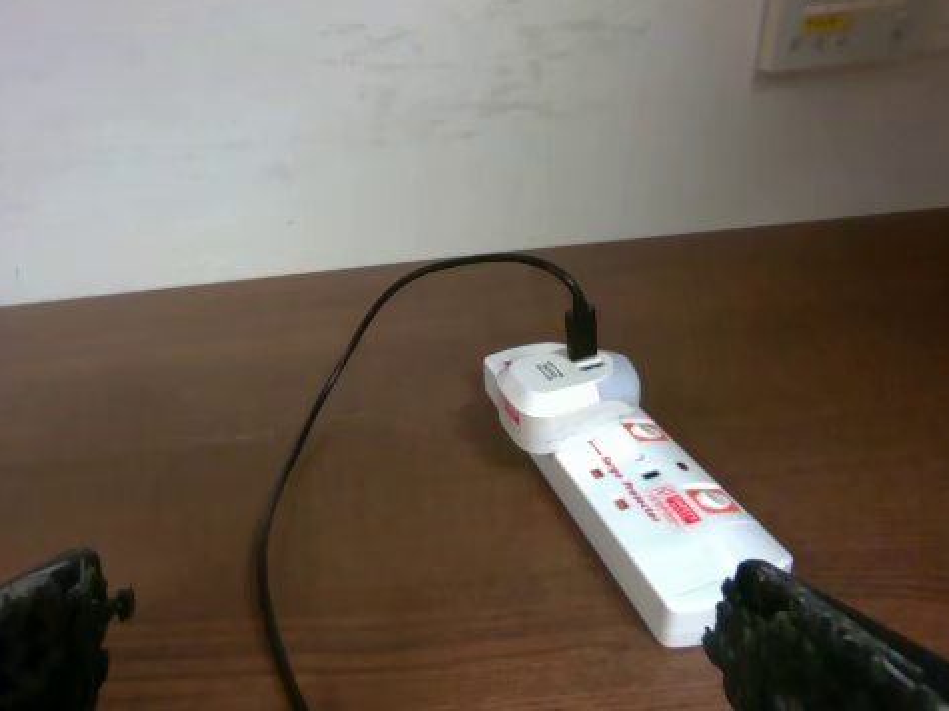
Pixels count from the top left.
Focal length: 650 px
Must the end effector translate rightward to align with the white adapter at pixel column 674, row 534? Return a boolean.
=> true
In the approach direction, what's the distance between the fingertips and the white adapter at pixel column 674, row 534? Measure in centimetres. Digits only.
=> 14.9
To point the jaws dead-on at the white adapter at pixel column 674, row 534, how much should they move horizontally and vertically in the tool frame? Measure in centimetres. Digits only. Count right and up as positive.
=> [10.7, -11.6]
